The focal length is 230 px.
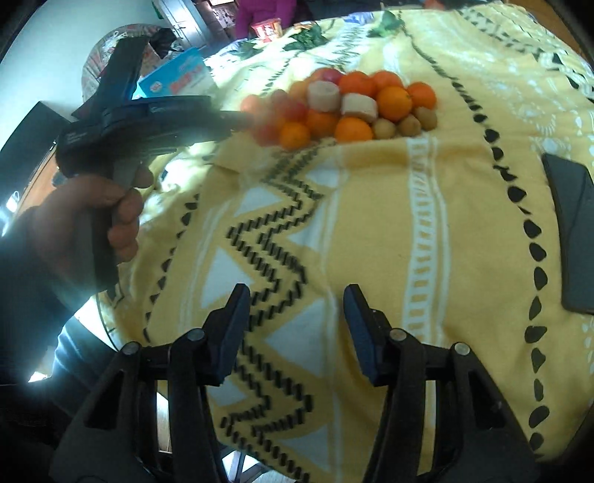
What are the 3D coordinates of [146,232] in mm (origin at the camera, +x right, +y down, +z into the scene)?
(-172, -5, 229)

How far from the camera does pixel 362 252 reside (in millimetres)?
135

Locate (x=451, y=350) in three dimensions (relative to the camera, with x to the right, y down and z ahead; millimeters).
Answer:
(58, 42, 61)

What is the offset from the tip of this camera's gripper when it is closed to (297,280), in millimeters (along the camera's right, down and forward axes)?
(1, -11, 2)

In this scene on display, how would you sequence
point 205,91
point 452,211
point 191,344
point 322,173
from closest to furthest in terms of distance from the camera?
point 191,344 < point 452,211 < point 322,173 < point 205,91

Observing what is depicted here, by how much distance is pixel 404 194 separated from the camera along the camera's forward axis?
0.505 ft

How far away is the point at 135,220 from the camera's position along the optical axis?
0.482 ft

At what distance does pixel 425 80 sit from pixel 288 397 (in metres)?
0.381

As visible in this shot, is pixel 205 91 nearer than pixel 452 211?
No

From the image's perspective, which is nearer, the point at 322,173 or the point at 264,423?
the point at 264,423

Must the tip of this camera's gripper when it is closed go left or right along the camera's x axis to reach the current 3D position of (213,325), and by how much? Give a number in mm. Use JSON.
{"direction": "left", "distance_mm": 33}

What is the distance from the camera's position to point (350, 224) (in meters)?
0.145

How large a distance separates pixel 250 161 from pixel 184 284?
0.152 m

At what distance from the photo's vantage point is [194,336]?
0.238 feet

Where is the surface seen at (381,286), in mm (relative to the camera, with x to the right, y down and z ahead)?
(52, 30, 124)

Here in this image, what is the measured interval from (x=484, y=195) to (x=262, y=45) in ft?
3.407

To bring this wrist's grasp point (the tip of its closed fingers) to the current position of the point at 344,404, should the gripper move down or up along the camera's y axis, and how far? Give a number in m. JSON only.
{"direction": "down", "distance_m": 0.049}

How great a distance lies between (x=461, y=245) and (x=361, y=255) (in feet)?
0.226

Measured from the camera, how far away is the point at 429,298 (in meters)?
0.112

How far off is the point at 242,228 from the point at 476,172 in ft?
0.646

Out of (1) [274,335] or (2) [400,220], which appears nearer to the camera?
(1) [274,335]

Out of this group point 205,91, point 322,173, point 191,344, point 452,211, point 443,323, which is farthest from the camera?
point 205,91

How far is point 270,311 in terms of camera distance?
0.406ft

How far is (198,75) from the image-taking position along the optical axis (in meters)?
0.344

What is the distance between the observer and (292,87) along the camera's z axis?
0.825ft

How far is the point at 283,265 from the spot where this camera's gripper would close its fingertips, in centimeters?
2.4

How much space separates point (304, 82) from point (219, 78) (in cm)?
49.2
